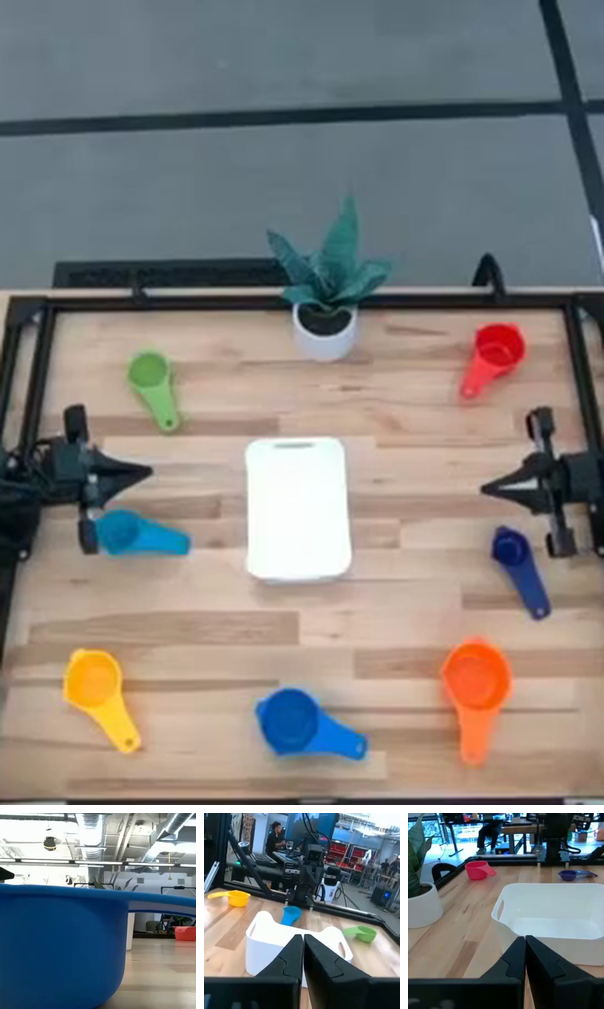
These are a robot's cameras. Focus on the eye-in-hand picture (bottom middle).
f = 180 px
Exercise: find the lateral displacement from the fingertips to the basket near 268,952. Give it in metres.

Roughly 0.043 metres to the left for the basket near 268,952.

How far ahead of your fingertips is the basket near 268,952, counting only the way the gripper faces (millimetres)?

158 millimetres in the pointing direction.

